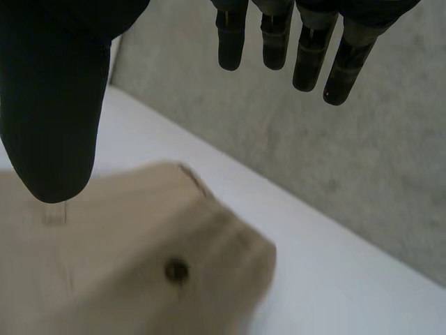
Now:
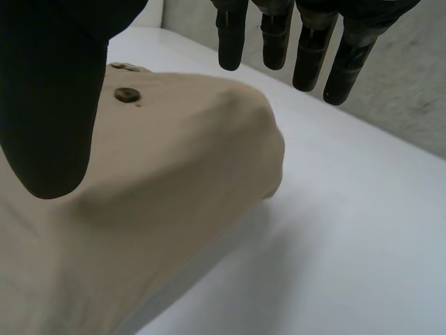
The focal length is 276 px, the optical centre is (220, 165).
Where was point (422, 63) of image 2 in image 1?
[334, 128]
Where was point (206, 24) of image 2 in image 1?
[162, 47]
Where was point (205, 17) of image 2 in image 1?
[162, 40]
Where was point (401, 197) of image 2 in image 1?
[299, 241]
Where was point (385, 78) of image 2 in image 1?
[306, 134]
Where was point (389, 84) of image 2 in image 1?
[308, 139]
